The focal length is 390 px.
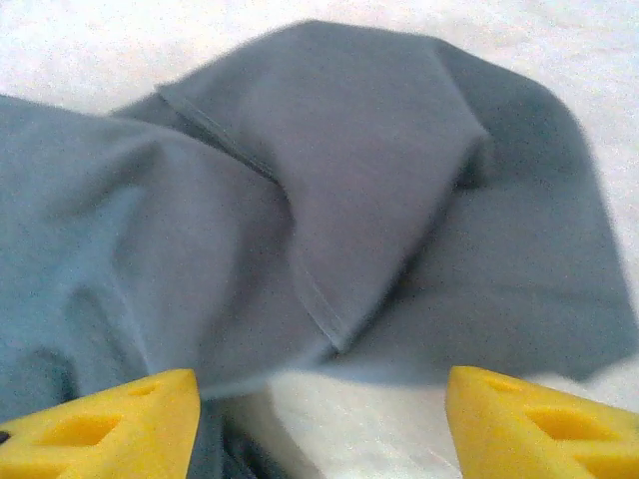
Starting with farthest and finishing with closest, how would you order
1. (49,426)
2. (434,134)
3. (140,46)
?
1. (140,46)
2. (434,134)
3. (49,426)

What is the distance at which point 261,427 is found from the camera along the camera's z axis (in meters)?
0.15

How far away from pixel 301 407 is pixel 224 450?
3.4 cm

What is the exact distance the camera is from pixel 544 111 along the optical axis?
120mm

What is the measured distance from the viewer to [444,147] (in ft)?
0.34

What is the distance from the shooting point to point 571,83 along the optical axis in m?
0.12

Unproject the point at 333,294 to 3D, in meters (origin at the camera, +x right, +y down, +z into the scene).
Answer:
(0.005, 0.014, 0.100)

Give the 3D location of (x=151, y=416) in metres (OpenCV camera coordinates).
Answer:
(-0.030, 0.032, 0.070)

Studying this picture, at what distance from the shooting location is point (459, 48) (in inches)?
5.18

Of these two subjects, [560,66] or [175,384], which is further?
[560,66]

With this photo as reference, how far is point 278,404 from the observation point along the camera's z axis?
0.15 metres

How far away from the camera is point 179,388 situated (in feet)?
0.27

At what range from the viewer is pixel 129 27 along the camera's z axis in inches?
6.42

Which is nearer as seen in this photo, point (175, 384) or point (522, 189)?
point (175, 384)

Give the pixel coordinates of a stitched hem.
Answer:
(315,293)

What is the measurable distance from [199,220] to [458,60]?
0.317 feet

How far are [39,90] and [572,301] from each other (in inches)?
8.71

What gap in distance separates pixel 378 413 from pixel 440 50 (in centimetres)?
12.7
